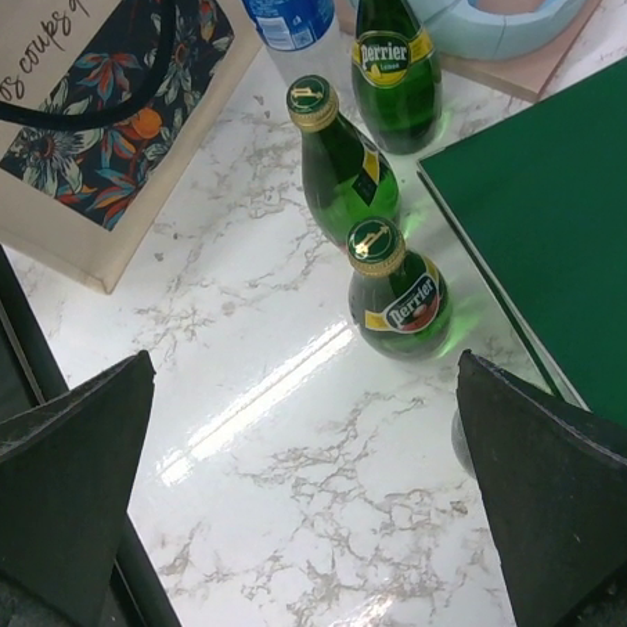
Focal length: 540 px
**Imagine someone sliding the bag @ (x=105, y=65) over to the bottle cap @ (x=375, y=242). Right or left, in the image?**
Right.

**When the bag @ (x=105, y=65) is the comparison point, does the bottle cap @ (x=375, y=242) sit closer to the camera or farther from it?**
Closer.

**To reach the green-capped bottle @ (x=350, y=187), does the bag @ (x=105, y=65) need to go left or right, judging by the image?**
Right.

